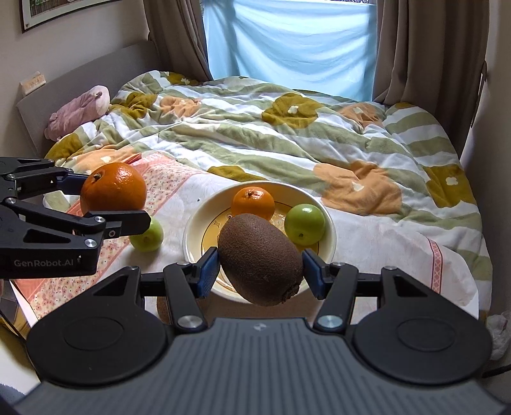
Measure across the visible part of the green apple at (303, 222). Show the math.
Physical span ≈ 5.7 cm
Edges: (290, 209), (319, 240)
Apparent span = √((319 - 290)² + (240 - 209)²) = 42 px
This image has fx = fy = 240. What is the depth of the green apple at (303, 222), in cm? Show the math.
Depth = focal length · physical span / apparent span = 240 · 5.7 / 42 = 32.6 cm
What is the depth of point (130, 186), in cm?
15.6
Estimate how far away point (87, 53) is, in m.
1.006
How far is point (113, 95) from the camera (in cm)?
118.6
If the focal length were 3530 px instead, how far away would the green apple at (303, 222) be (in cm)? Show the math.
Depth = focal length · physical span / apparent span = 3530 · 5.7 / 42 = 479.1 cm
